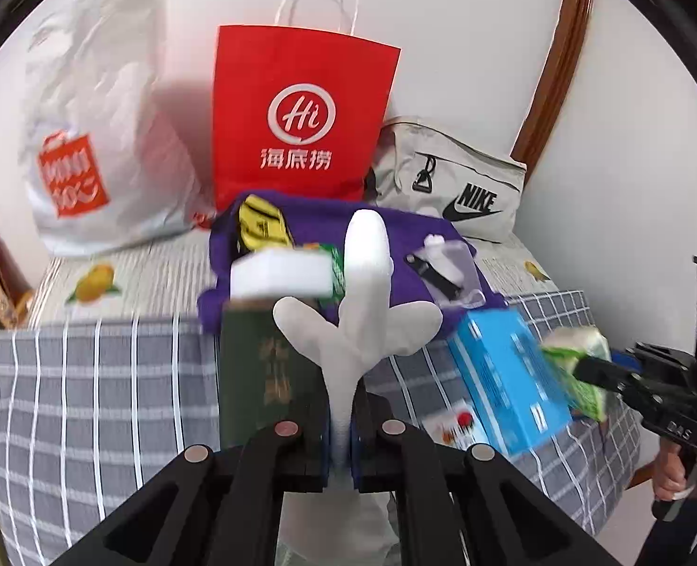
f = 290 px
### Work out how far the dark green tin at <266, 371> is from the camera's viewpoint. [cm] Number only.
18.3

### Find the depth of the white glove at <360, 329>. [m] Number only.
0.106

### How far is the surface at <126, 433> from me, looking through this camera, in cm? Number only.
16.3

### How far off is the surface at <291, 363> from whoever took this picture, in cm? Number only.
19.2

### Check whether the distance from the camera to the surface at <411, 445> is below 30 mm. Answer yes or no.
no

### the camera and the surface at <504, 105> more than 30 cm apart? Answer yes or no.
yes

